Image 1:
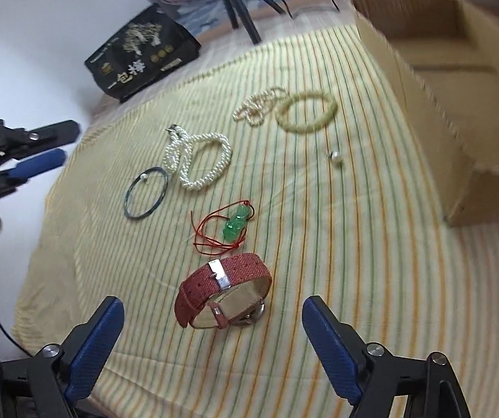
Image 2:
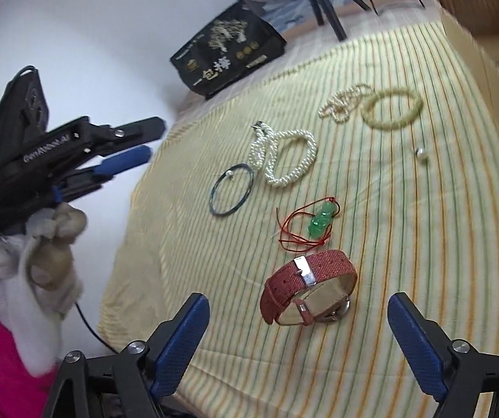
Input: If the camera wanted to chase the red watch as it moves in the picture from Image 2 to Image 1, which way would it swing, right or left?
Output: left
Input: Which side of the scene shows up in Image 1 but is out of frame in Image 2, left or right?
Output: right
